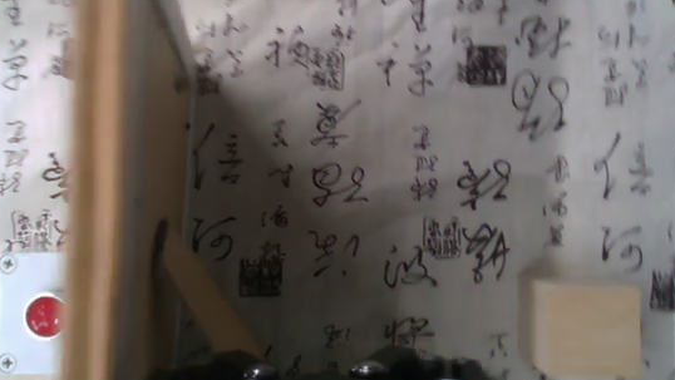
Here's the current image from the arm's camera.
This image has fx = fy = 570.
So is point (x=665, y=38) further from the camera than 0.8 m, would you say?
no
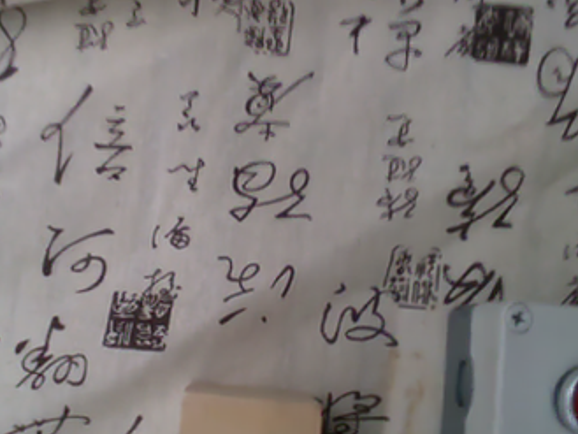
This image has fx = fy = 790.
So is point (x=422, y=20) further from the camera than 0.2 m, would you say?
yes
